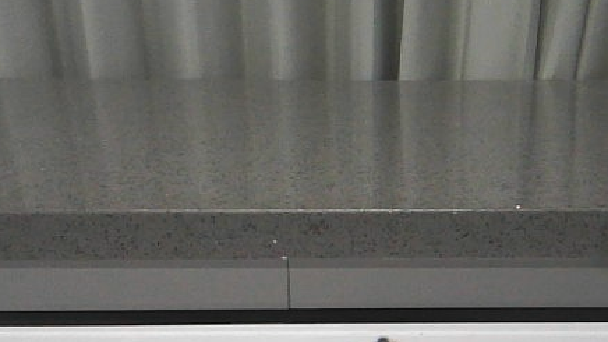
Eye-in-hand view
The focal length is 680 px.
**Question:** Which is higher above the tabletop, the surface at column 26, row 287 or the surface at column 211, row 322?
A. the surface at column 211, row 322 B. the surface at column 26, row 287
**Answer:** B. the surface at column 26, row 287

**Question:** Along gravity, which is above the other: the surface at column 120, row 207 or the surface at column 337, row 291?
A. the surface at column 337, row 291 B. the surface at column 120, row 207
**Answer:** B. the surface at column 120, row 207

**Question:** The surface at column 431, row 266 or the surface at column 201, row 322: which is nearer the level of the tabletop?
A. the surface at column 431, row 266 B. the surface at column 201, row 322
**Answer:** B. the surface at column 201, row 322

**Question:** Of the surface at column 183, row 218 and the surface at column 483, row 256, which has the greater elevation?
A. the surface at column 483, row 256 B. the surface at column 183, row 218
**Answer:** B. the surface at column 183, row 218

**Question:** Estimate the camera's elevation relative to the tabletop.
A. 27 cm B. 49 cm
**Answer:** A. 27 cm

